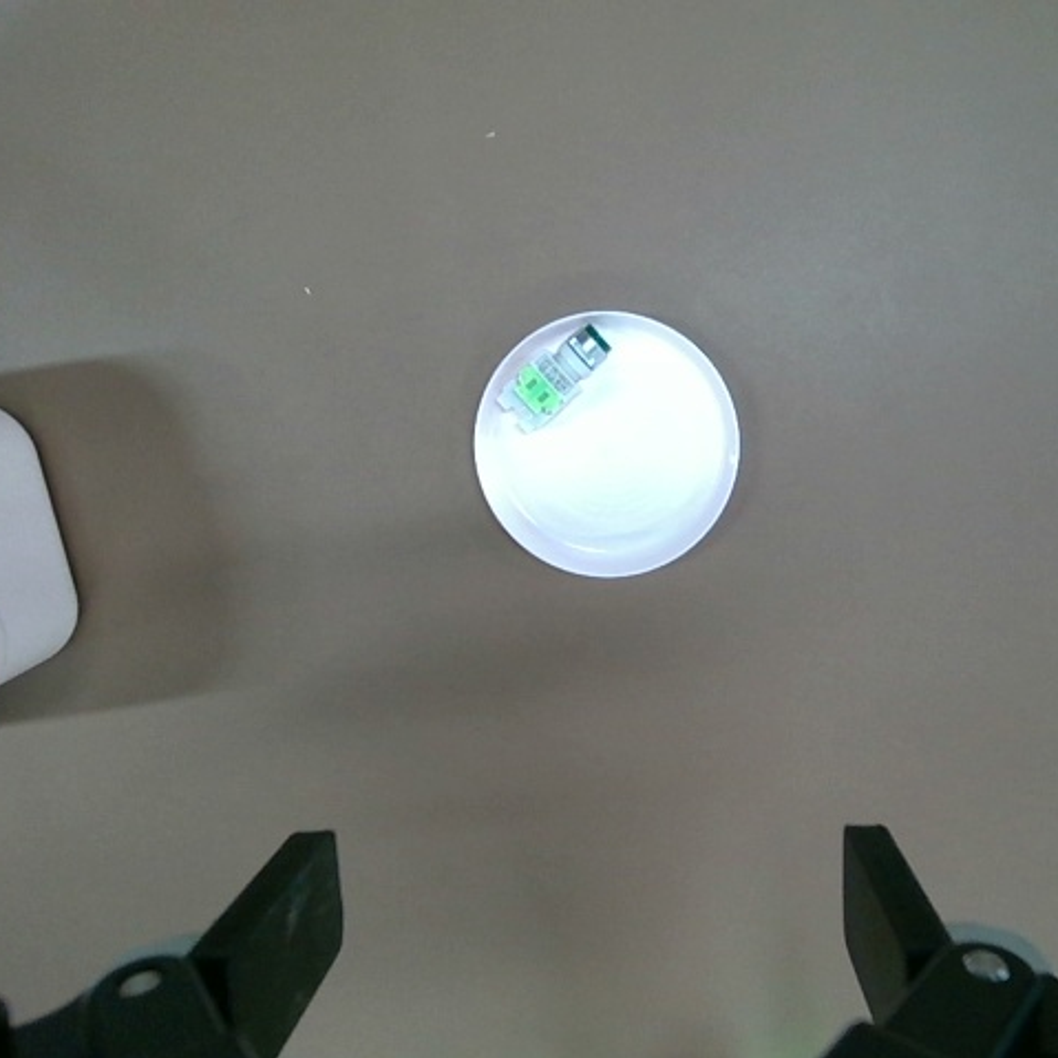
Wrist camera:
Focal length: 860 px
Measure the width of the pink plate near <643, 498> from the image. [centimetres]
18.7
